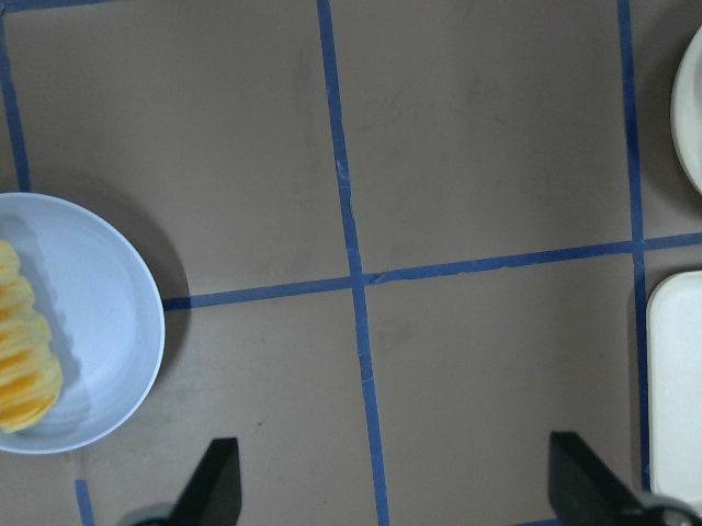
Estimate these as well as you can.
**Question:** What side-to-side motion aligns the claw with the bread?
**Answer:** Estimate: 25.1 centimetres to the left.

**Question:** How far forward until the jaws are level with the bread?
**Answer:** Around 21.0 centimetres to go.

